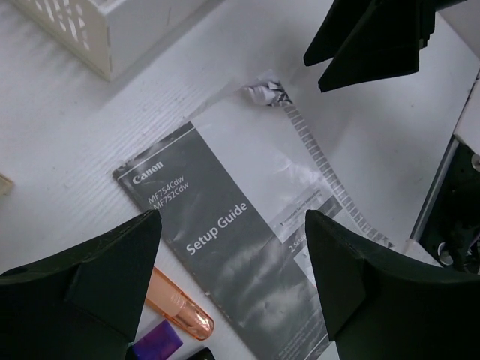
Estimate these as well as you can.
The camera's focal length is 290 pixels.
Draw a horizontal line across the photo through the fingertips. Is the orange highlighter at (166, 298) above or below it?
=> below
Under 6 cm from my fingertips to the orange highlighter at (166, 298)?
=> nope
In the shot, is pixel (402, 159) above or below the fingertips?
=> above
